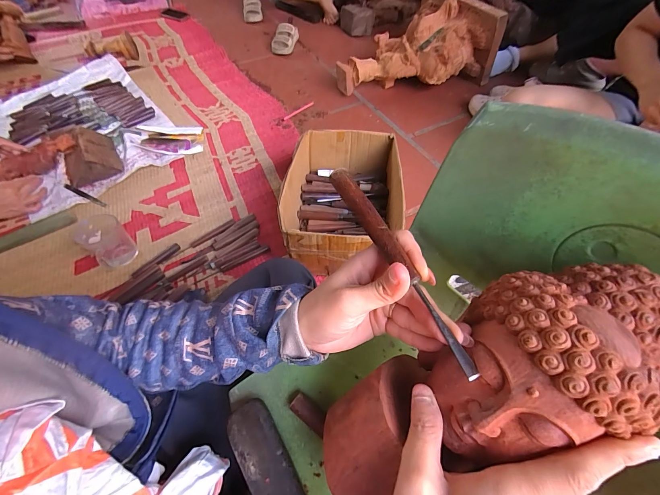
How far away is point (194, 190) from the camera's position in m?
0.84

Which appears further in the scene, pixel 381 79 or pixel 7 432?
pixel 381 79

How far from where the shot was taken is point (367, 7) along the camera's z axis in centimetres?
132.9

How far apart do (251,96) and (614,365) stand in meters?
1.22

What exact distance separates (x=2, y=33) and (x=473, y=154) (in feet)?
5.44

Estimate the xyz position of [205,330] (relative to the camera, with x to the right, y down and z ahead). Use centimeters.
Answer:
(-11.3, 7.5, 27.5)

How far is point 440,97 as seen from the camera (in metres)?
1.08

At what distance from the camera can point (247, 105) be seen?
1.09 meters

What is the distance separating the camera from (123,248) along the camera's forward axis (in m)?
0.74

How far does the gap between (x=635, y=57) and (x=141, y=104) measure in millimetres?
1423

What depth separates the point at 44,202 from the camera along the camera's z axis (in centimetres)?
81.5

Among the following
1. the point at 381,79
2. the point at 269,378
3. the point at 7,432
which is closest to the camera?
the point at 7,432

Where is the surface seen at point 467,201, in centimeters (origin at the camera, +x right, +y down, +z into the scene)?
(12.1, -4.0, 26.7)

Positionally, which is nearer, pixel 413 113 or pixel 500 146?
pixel 500 146

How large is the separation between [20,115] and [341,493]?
1428 mm

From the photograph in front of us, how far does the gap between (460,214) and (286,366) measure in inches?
9.38

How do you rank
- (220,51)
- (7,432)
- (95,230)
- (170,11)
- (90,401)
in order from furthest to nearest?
(170,11) > (220,51) > (95,230) > (90,401) > (7,432)

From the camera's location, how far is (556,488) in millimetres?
152

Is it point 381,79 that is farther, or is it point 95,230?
point 381,79

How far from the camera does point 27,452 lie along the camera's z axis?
175 mm

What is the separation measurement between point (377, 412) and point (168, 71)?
143.5 cm

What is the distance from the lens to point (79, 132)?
34.97 inches

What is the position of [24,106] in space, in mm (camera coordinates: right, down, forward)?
(-1013, -468, 1010)
